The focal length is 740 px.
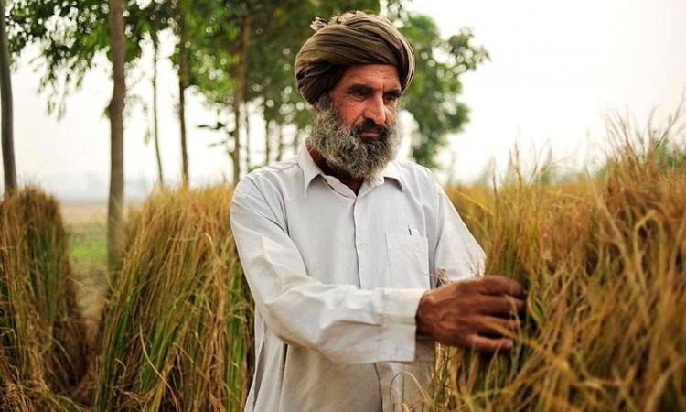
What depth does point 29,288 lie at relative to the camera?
349cm

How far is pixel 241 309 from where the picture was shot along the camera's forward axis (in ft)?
11.0

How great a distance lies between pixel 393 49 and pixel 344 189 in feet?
1.31

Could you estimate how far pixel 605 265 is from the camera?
1146 millimetres

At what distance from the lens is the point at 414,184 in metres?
2.13

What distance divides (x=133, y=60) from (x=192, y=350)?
2.88 metres

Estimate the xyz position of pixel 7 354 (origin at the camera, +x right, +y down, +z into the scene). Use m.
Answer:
(-1.43, 0.63, 3.17)

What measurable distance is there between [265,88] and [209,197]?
6.38m

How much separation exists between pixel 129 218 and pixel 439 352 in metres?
2.88

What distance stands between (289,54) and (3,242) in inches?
244

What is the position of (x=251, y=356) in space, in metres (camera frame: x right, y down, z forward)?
(-0.42, 0.69, 3.38)

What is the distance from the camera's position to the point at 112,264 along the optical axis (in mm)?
3961

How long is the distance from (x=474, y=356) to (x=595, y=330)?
0.26 meters

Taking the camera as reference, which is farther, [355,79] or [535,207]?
[355,79]

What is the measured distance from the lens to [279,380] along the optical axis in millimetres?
1845

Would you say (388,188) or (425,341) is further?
(388,188)

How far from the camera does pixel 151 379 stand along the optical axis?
9.93 ft

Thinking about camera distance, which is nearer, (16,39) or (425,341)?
(425,341)

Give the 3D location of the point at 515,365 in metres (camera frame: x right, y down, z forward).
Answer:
(0.28, 0.26, 1.21)

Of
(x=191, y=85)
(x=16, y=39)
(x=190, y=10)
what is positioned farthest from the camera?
(x=191, y=85)

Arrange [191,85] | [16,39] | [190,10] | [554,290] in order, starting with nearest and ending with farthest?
[554,290]
[16,39]
[190,10]
[191,85]

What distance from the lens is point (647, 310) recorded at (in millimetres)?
1015

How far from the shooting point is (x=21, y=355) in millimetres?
3189
